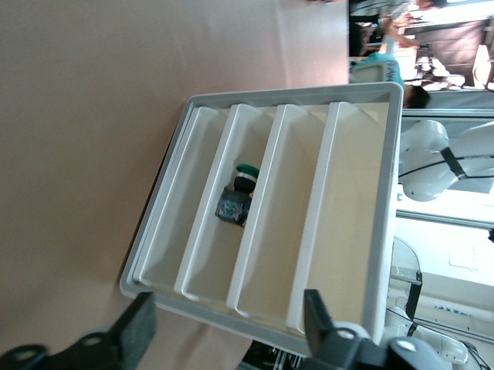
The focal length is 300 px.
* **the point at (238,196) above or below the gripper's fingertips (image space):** Above.
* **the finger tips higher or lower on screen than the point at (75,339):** Higher.
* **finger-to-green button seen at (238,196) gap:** 222 millimeters.
